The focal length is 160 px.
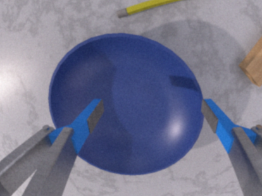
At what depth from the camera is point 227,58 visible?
144 millimetres

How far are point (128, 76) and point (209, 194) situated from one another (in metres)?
0.272

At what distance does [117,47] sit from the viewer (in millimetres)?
137

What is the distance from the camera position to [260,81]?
132 millimetres

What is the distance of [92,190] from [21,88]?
219mm

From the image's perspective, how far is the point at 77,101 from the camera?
0.175m

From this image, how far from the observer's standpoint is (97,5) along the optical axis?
0.143m

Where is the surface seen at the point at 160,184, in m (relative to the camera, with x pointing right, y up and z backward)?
(0.044, -0.145, -0.233)

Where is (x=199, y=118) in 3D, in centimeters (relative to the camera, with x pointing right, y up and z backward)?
(6.3, -2.0, -13.8)

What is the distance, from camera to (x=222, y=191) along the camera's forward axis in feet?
0.764

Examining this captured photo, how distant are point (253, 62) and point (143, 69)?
0.390 feet

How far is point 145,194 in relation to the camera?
0.250 meters

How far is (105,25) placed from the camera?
0.150m

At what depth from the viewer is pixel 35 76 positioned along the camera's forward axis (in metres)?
0.186

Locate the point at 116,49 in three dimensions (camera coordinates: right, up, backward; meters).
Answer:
(-0.014, 0.044, -0.140)
